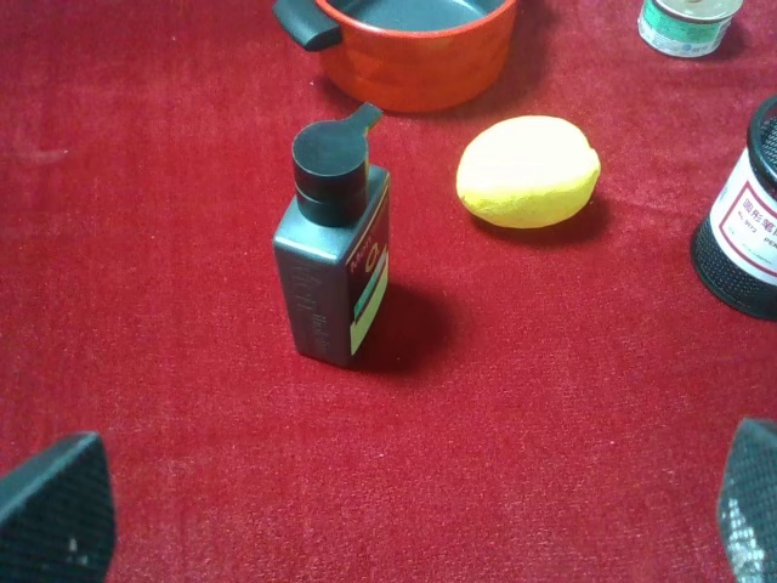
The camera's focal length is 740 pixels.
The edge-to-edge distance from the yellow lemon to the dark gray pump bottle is 7 cm.
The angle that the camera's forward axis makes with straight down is 33°.
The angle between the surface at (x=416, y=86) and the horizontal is 84°.
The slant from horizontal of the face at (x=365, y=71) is 86°.
